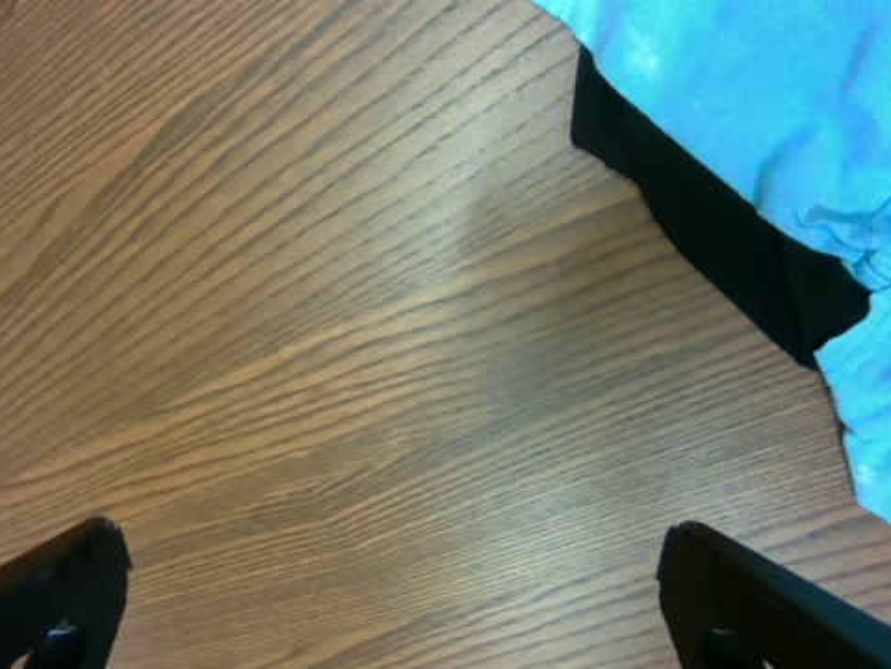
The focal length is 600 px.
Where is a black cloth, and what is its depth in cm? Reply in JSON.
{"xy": [791, 287], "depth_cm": 22.2}
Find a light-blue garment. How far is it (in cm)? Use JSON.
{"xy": [819, 95], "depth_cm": 19.8}
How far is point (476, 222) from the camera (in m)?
0.257
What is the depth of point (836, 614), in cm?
6.3
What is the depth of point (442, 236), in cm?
26.2
